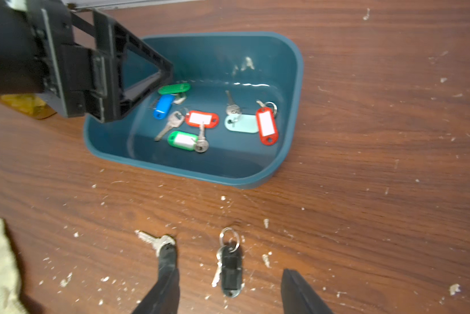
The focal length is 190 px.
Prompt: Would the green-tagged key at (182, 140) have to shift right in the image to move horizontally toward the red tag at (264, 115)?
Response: Yes

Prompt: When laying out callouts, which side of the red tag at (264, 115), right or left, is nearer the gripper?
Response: Left

